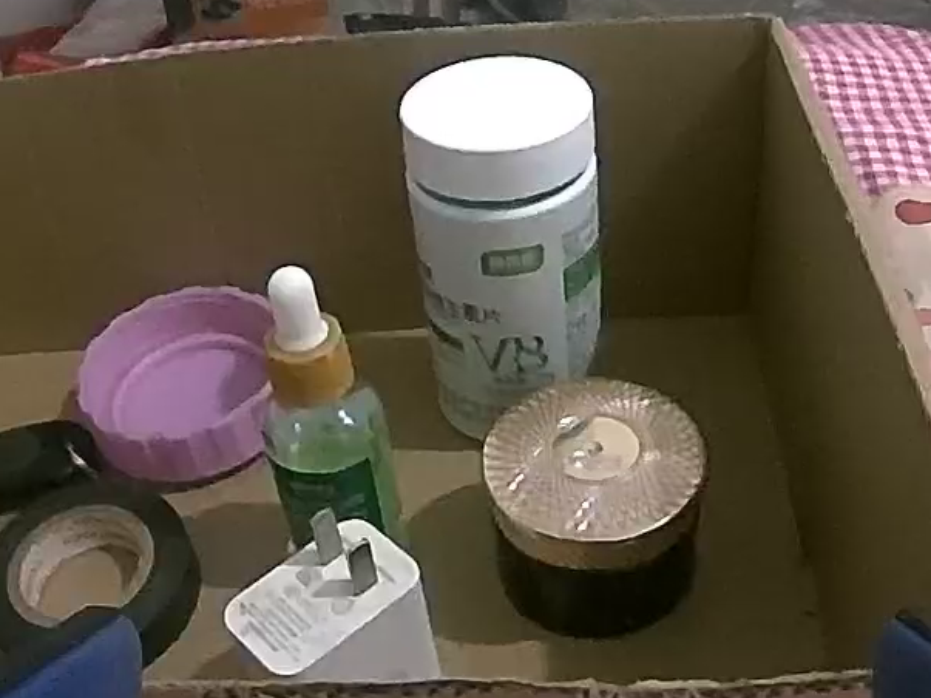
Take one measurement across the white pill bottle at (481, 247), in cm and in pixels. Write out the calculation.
True size ≈ 5.1 cm
Endpoints: (415, 254), (601, 235)
Size in the image = √((601 - 415)² + (254 - 235)²) = 187 px
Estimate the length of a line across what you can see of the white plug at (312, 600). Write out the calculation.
True size ≈ 4.5 cm
Endpoints: (230, 600), (426, 600)
Size in the image = 426 - 230 = 196 px
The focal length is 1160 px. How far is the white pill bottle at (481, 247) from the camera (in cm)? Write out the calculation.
Distance = focal length · true size / size in the image = 1160 · 5.1 / 187 = 31.6 cm
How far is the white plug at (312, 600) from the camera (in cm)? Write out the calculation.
Distance = focal length · true size / size in the image = 1160 · 4.5 / 196 = 26.6 cm
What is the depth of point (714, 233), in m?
0.37
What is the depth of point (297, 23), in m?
1.21
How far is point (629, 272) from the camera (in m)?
0.38
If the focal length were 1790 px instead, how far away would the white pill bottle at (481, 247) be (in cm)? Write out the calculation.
Distance = focal length · true size / size in the image = 1790 · 5.1 / 187 = 48.8 cm
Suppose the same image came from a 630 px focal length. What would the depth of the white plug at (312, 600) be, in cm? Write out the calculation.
Distance = focal length · true size / size in the image = 630 · 4.5 / 196 = 14.5 cm
